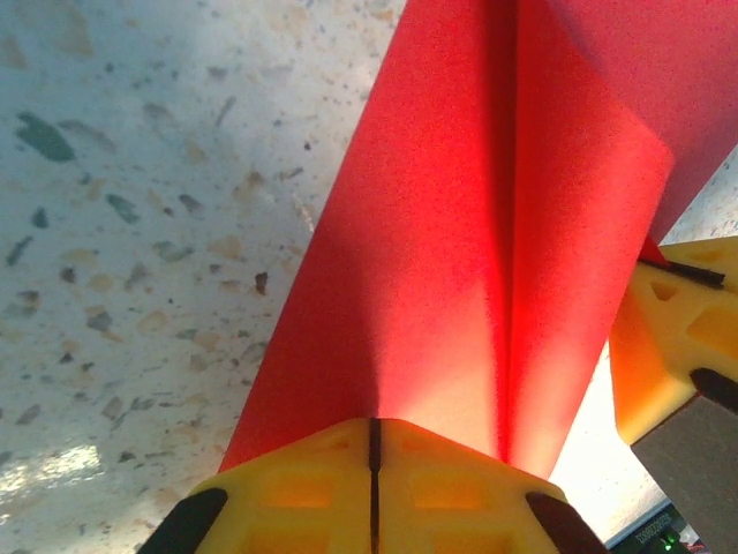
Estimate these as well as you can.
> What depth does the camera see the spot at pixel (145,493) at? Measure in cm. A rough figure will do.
7 cm
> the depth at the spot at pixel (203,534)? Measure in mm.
54 mm
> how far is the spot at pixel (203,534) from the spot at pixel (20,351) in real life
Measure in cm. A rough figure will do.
3 cm
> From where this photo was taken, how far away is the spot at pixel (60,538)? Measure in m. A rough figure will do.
0.07 m
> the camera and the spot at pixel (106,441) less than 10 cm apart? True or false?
True
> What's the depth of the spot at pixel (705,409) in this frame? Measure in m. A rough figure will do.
0.08 m
